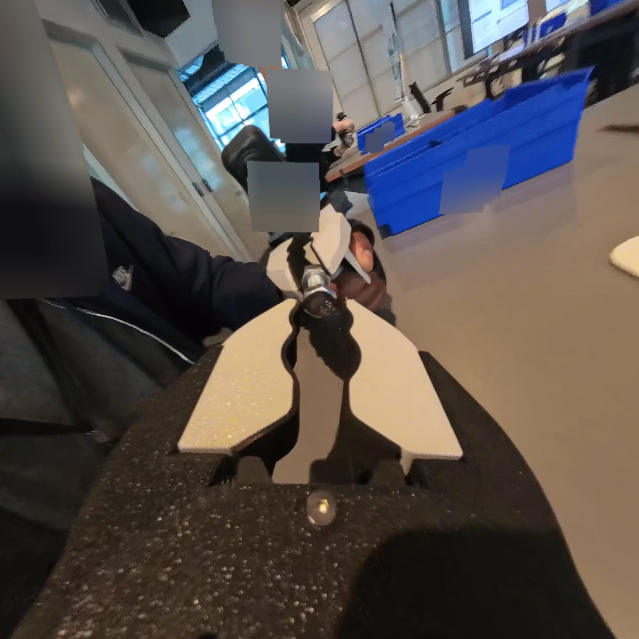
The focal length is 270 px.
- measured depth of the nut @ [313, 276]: 15.4 cm.
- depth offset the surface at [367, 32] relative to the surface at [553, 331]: 449.6 cm.
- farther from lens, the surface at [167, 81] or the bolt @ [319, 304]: The surface at [167, 81].
